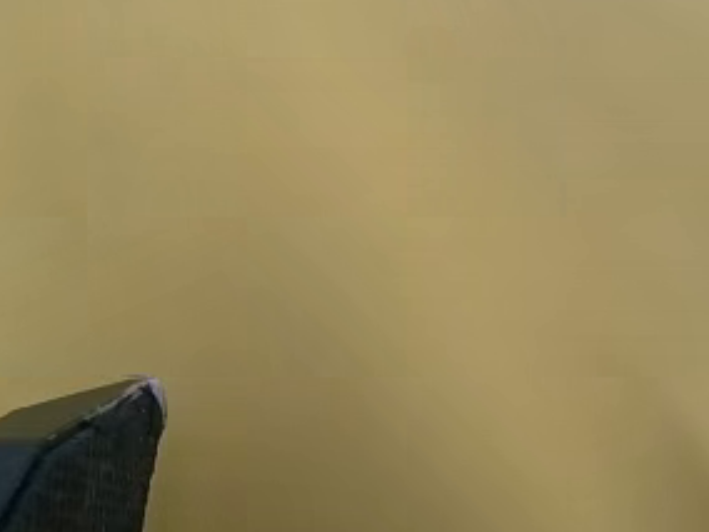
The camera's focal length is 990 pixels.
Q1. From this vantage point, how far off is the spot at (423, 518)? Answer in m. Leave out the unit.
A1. 0.123

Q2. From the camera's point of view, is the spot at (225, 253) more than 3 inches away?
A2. Yes.

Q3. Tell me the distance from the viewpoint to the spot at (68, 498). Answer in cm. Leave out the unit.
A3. 7.7

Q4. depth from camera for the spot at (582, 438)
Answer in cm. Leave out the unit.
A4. 13.8

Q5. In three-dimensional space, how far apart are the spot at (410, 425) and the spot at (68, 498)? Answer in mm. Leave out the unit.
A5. 63

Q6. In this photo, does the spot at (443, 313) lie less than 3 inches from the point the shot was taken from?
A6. No.

